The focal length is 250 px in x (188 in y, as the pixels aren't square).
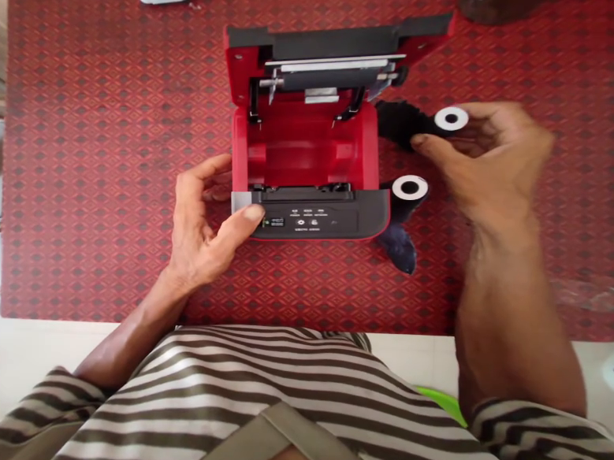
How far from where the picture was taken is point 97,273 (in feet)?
0.839

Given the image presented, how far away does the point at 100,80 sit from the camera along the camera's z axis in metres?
0.245

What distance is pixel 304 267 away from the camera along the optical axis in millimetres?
317

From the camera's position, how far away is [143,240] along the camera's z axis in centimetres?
26.8

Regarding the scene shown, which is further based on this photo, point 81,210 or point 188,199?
point 81,210

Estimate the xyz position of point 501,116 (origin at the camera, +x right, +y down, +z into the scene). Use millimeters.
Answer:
(160, -131, 280)

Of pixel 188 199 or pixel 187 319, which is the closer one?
pixel 188 199

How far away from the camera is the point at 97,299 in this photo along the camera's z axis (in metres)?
0.255

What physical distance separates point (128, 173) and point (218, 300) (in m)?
0.236

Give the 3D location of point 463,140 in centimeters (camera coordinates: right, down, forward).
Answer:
(15.9, -12.8, 33.4)

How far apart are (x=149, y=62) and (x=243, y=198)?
0.939 ft

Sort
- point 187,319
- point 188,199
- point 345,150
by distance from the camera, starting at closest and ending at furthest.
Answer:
point 188,199 → point 345,150 → point 187,319

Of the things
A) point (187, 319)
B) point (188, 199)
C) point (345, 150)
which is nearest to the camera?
point (188, 199)

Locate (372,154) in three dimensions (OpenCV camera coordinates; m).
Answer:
(0.050, -0.083, 0.235)

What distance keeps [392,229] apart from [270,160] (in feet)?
0.515

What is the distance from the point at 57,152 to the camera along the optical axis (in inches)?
9.30

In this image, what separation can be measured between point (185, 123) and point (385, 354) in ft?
5.883

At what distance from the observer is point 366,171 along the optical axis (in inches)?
9.22

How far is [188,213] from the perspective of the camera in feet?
0.630

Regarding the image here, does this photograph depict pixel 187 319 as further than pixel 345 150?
Yes

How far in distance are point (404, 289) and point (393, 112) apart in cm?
26.8

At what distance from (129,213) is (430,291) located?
377 mm

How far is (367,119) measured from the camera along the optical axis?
23.4cm
